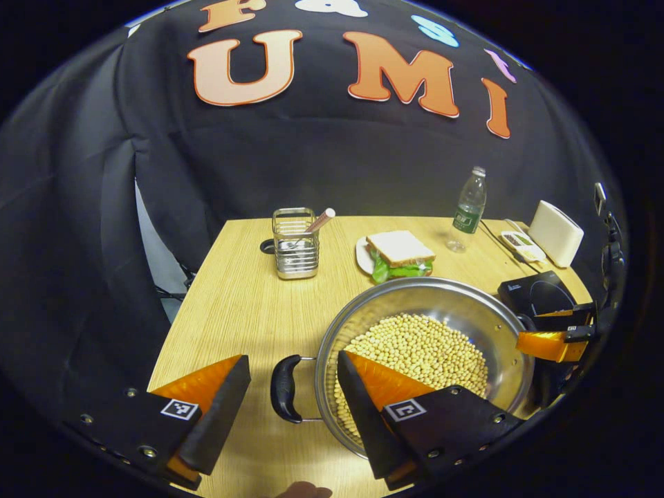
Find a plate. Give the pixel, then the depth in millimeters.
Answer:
(364,256), 408 millimeters

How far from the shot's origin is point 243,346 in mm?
239

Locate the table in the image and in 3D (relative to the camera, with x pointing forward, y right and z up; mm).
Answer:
(236,303), at (299, -141, -95)

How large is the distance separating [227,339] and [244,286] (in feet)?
0.37

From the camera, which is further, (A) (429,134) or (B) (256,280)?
(A) (429,134)

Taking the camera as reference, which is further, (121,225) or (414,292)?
(121,225)

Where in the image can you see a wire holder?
(296,242)

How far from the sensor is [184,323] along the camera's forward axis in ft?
0.82

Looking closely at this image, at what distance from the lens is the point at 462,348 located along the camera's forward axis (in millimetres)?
237

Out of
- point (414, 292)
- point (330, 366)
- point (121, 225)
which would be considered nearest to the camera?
point (330, 366)

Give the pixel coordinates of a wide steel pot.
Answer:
(504, 353)

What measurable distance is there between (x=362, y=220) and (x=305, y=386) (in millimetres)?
468

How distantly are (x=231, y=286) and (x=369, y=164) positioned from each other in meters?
0.48

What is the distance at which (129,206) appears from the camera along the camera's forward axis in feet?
1.32

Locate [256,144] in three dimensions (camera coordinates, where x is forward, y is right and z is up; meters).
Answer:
(0.459, -0.170, 0.290)

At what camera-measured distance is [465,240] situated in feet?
1.47

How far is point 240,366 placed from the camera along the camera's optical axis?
0.393ft

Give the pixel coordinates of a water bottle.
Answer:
(468, 207)

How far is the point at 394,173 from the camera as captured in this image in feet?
1.93

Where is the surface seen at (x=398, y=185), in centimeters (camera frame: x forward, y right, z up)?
(61.5, 20.3, 21.2)

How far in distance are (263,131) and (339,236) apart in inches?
13.24

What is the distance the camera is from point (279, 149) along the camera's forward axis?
0.48 meters

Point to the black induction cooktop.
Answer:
(532, 294)
